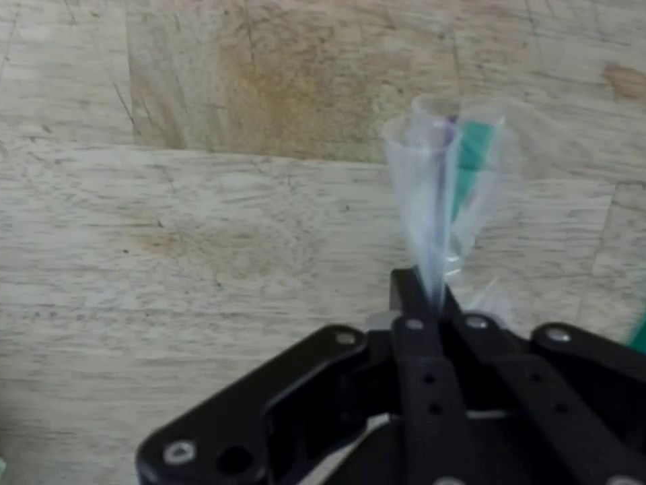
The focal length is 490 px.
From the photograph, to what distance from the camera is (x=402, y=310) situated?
14.0cm

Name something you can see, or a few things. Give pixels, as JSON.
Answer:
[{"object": "pinched bag", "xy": [422, 178]}]

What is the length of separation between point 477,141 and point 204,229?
0.101m

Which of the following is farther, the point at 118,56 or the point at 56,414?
the point at 56,414

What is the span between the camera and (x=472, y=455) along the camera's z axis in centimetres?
7.4

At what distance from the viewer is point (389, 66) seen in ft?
0.525

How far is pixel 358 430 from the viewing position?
4.79 inches

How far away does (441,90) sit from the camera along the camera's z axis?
0.163 meters

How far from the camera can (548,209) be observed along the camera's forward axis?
18.0 centimetres

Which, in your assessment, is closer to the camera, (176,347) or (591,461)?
(591,461)

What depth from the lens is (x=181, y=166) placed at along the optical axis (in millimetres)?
170

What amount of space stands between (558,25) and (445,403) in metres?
0.130

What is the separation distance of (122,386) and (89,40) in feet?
0.430

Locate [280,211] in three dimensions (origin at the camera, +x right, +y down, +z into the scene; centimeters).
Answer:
(-1.5, -1.1, 17.7)

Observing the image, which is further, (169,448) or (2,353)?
(2,353)

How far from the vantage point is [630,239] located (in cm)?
18.5

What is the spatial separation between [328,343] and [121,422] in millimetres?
136

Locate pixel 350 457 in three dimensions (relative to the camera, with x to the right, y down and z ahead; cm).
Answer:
(0.5, 3.8, 8.6)
